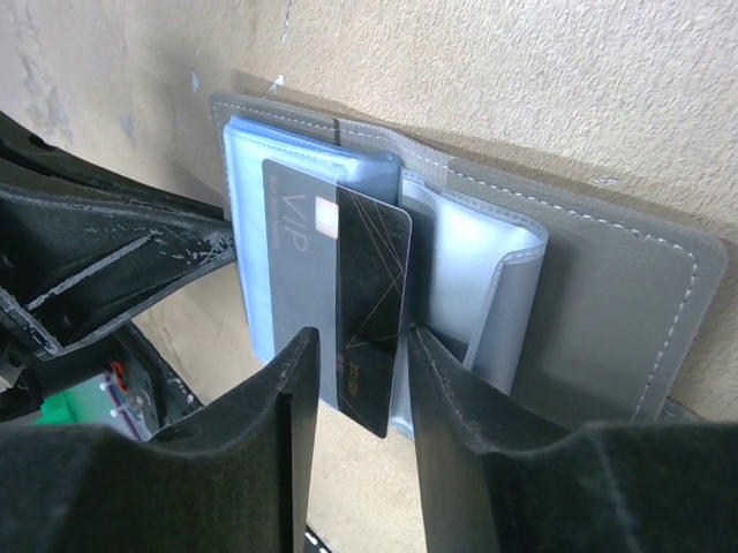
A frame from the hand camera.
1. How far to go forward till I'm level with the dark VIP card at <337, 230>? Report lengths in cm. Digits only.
1.7
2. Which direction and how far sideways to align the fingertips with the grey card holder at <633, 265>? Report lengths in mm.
right by 56
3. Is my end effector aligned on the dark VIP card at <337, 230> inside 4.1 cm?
yes
